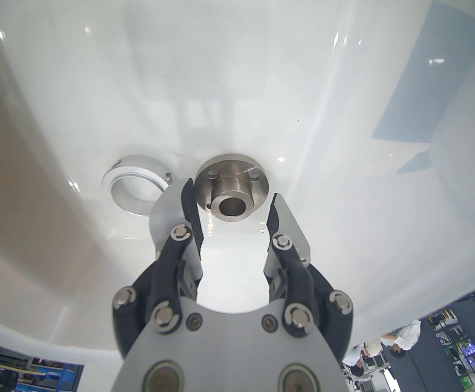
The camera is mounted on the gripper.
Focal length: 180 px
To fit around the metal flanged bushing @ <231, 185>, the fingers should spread 0.05 meters.
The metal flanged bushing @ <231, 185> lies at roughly 0.11 meters from the camera.
